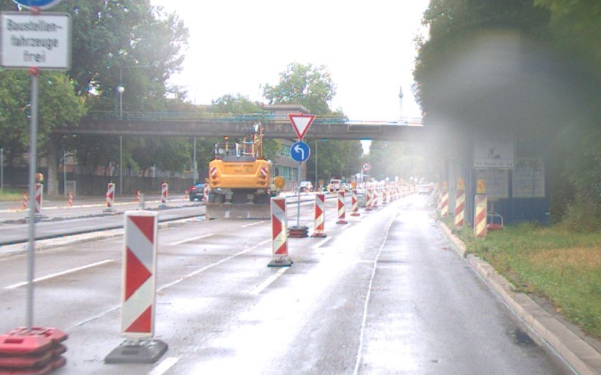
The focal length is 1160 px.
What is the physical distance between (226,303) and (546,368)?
625 cm

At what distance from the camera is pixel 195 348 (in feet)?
36.6

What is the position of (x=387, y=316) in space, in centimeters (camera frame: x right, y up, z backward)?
(107, -151, -1420)

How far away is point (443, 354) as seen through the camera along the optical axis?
10.8 meters

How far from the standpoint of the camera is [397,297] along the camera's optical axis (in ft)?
54.5

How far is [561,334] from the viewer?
440 inches

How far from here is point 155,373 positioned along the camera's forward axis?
1014cm

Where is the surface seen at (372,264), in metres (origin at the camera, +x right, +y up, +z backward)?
(1.42, -1.47, -23.03)

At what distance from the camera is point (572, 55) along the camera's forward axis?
12.1 m

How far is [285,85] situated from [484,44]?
1135cm

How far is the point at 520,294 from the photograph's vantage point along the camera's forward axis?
1481cm

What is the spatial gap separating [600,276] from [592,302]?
3.90 meters

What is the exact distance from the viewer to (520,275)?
732 inches

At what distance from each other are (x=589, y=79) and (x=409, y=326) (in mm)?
3288

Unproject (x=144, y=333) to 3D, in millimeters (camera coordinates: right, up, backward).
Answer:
(-1382, -1248, -10571)

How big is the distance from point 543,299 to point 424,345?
3764 mm

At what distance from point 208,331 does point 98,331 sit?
114 centimetres

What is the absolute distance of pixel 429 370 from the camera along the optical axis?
9.82m
